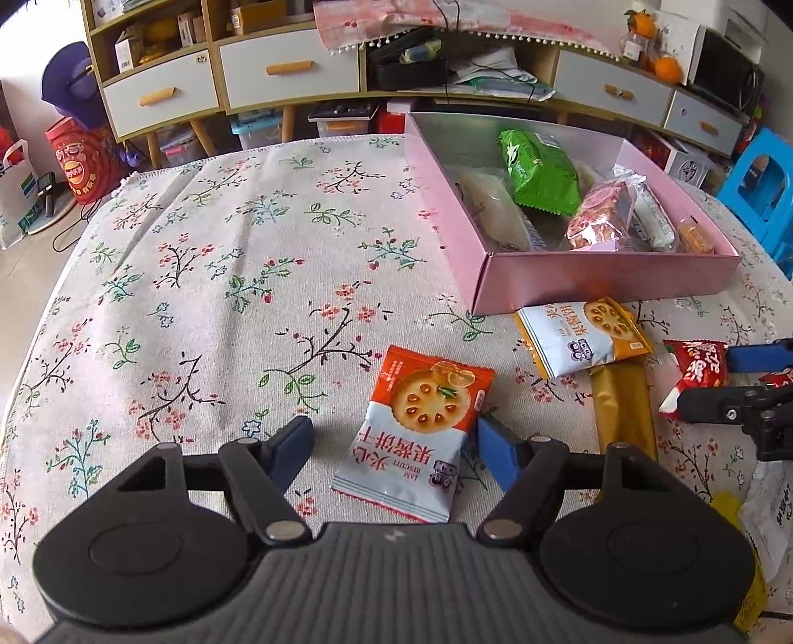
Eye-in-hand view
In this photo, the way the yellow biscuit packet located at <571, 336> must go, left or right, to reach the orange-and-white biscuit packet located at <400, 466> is left.
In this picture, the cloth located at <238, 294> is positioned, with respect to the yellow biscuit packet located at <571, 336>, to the left.
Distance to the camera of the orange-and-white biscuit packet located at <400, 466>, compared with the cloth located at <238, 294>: closer.
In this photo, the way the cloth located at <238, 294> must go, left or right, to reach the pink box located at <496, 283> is right.
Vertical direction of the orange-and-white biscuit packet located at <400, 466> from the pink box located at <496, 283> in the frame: down
